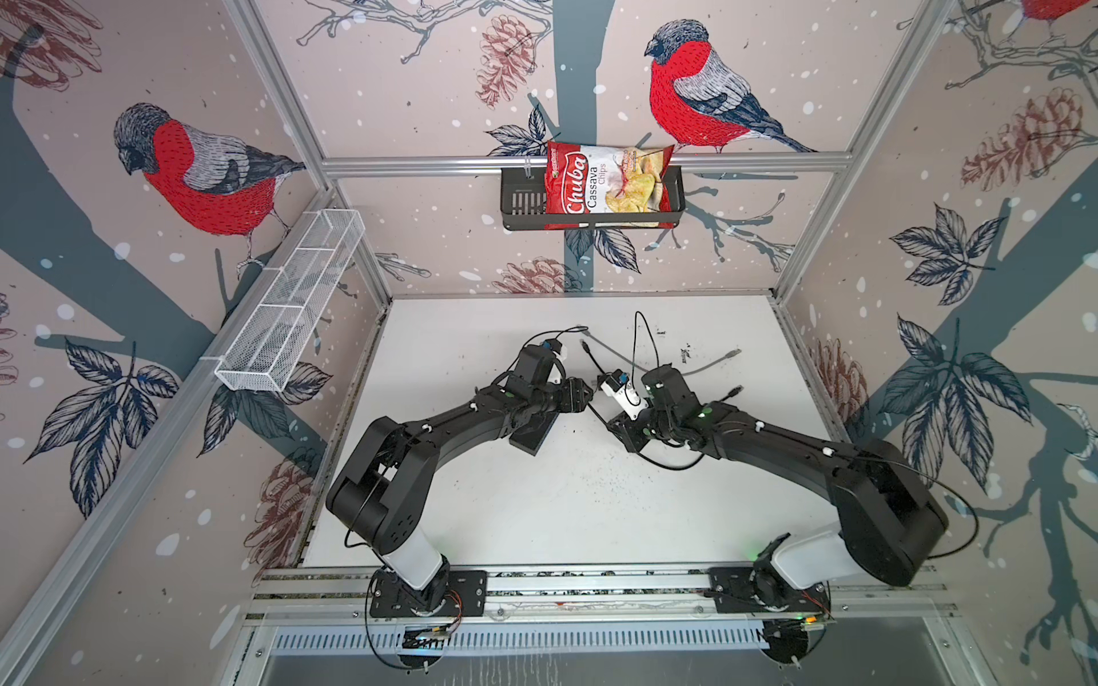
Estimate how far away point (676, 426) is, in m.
0.675
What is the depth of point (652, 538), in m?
0.807
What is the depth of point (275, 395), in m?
0.827
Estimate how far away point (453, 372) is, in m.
1.070
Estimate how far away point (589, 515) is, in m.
0.848
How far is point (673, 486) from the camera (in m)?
0.878
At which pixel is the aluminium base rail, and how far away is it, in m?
(660, 593), 0.754 m
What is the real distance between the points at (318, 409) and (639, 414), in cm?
73.3
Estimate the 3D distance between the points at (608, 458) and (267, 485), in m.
0.674
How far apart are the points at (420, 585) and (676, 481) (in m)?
0.529
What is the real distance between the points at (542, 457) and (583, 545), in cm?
19.6
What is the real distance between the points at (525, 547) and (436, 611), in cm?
18.4
